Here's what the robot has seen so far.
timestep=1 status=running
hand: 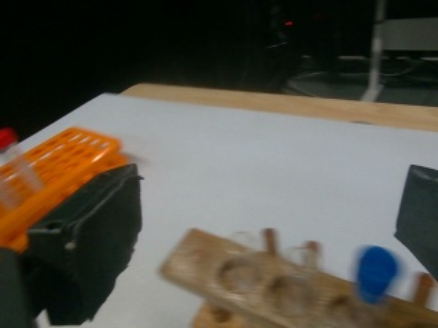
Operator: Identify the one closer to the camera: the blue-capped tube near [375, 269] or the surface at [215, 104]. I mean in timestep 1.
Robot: the blue-capped tube near [375, 269]
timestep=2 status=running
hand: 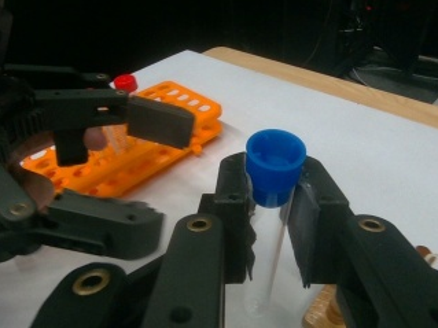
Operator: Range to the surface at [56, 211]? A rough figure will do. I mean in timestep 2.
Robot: around 10 cm
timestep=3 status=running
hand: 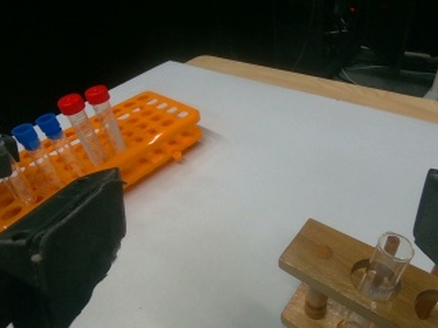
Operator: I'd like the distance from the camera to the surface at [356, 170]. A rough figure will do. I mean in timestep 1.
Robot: around 32 cm
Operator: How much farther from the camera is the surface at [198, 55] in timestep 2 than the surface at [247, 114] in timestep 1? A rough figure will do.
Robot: 16 cm
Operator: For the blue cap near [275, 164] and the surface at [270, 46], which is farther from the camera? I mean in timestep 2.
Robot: the surface at [270, 46]
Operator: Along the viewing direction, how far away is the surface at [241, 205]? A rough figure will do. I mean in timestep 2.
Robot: around 7 cm
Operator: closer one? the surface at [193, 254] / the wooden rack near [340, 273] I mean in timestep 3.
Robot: the wooden rack near [340, 273]
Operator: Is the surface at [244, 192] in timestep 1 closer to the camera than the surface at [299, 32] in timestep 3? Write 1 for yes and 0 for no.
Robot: 1
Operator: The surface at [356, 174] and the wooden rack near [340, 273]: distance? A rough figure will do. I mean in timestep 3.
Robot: around 19 cm
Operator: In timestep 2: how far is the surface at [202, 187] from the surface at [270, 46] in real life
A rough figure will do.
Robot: around 145 cm
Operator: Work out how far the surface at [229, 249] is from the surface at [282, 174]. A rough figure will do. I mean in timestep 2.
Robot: around 2 cm
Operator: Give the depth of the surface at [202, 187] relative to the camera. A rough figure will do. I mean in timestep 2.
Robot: around 34 cm
